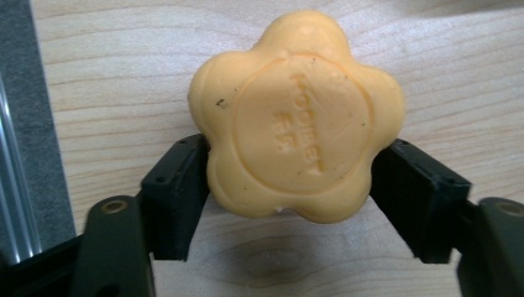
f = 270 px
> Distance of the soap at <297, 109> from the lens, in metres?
0.072m.
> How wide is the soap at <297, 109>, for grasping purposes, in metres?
0.053m.
